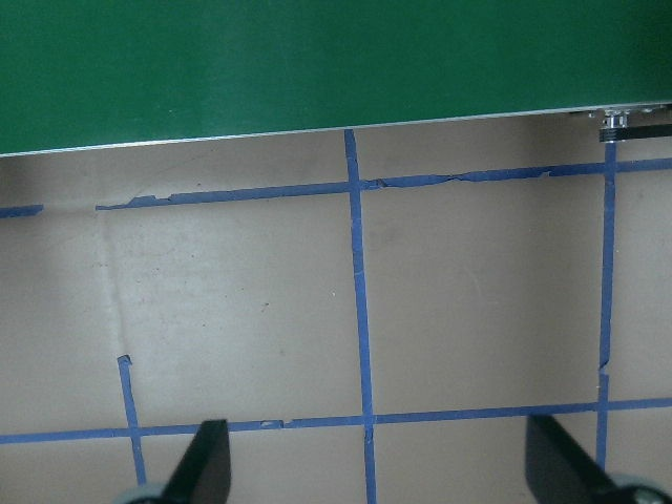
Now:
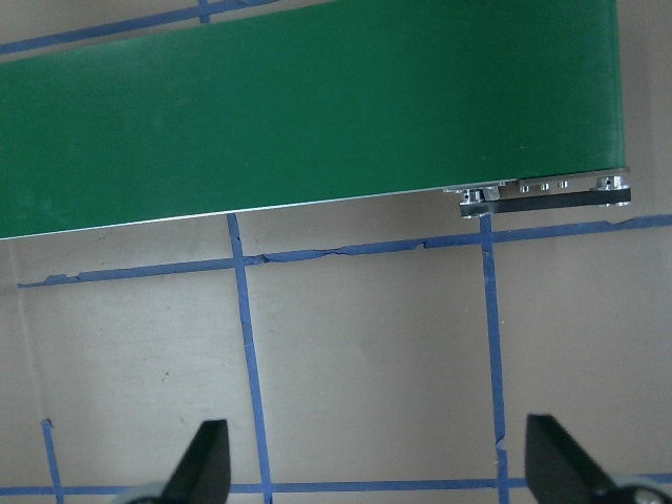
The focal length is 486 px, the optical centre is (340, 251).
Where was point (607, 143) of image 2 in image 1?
out of view
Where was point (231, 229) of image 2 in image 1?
[348, 151]
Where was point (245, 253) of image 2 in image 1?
[361, 177]
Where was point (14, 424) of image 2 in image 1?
[85, 361]
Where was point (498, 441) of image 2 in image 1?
[601, 366]
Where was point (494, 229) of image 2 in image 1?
[618, 159]
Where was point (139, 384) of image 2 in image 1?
[234, 316]
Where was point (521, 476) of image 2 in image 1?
[621, 399]
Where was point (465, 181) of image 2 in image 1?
[631, 100]
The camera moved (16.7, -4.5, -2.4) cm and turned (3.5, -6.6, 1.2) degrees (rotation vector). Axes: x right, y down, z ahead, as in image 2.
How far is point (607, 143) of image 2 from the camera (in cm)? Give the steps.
Same point in image 1: out of view, so can't triangulate
Depth by eye: about 35.7 cm
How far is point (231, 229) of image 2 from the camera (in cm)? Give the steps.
Same point in image 1: (348, 151)
Lens distortion: small
Corrected for the turn = (348, 151) rotated by (-3.5, 6.6, -1.2) degrees = (402, 180)
Parallax in x = 402 - 231 = 171 px
Pixels from centre = 402 - 340 = 62 px
Depth = (focal length * move right - pixels from centre * move ahead) / parallax = (486 * 16.7 - 62 * (-2.4)) / 171 = (8116.2 - (-148.8)) / 171 = 8265 / 171 = 48.3 cm
